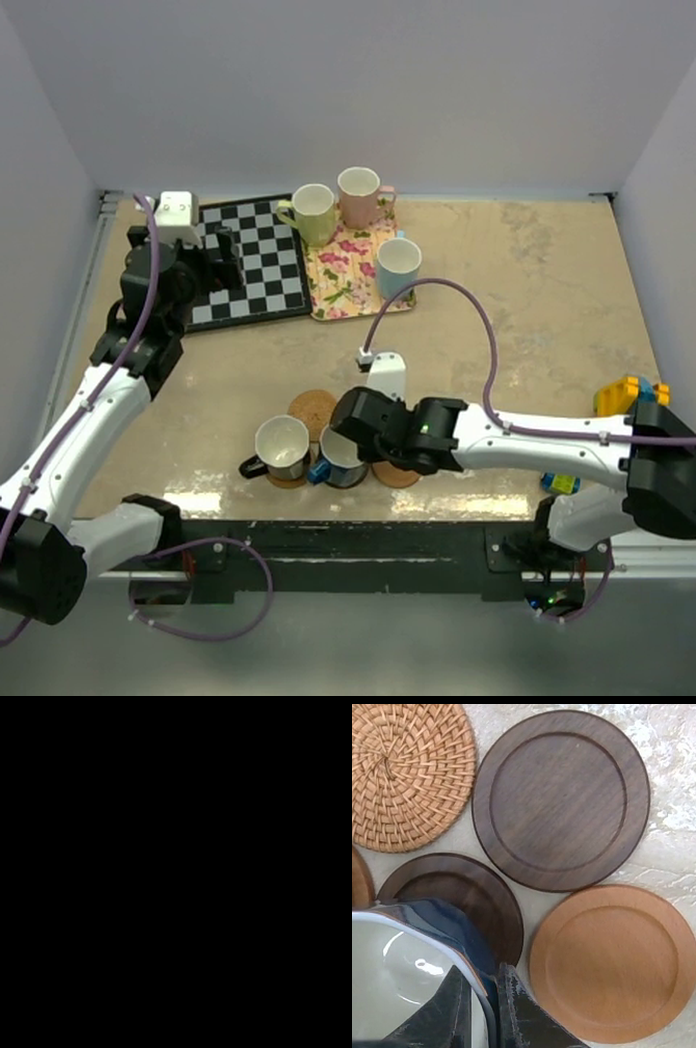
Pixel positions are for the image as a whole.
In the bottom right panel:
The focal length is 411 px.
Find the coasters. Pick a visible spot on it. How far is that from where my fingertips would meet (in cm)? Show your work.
Where the fingertips would meet: at (486, 974), depth: about 14.9 cm
Coasters: at (560, 800), depth: about 20.8 cm
Forward = object depth - fingertip depth = 20.8 - 14.9 = 5.9 cm
Right of the fingertips: about 3.7 cm
Down from the fingertips: about -8.2 cm
Total distance = sqrt(forward^2 + right^2 + down^2) = sqrt(5.9^2 + 3.7^2 + (-8.2)^2) = 10.8 cm
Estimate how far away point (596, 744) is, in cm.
19.8
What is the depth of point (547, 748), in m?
0.20
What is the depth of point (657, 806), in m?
0.20
